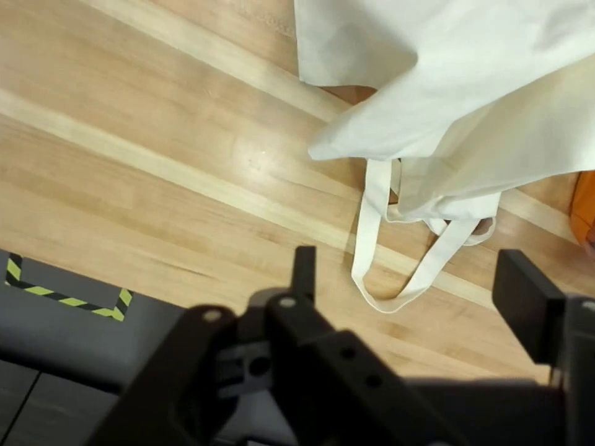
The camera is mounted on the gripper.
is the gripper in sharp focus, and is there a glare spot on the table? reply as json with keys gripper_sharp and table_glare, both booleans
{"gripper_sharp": false, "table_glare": true}
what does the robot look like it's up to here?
it seems to be handling a cloth bag on a table, maybe about to grab it.
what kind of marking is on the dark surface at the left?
there's striped yellow-green and black tape forming a corner-like outline.
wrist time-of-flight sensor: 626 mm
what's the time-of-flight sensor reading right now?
626 mm
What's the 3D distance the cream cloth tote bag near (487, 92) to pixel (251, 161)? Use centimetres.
Close to 24.8 cm.
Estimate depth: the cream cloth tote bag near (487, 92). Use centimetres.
Somewhere near 27.5 cm.
